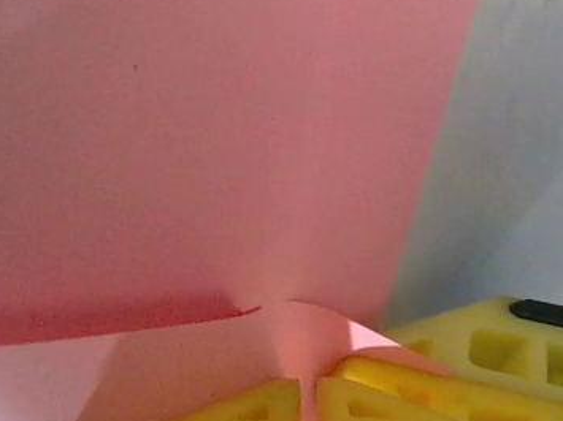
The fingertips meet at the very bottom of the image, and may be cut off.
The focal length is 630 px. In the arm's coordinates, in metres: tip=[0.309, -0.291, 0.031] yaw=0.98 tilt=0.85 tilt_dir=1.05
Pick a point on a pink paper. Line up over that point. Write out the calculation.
Pink paper: at (138, 37)
Where the gripper would land: (262, 380)
Error right in the picture ≈ -0.015 m
Error up in the picture ≈ 0.056 m
Picture right, in the arm's axes = (cos(yaw), sin(yaw)) = (cos(0.98), sin(0.98)) = (0.557, 0.830)
Picture up, in the arm's axes = (-sin(yaw), cos(yaw)) = (-0.830, 0.557)
Move = error right × picture right + error up × picture up = -0.015 × (0.557, 0.830) + 0.056 × (-0.830, 0.557) = (-0.055, 0.019) m
Goal = tip + move = (0.309, -0.291) + (-0.055, 0.019) = (0.254, -0.272) m
Distance to move = √((-0.055)² + 0.019²) = 0.058 m
Lined up already (within 0.02 m)? 0.058 ≥ 0.02, so no
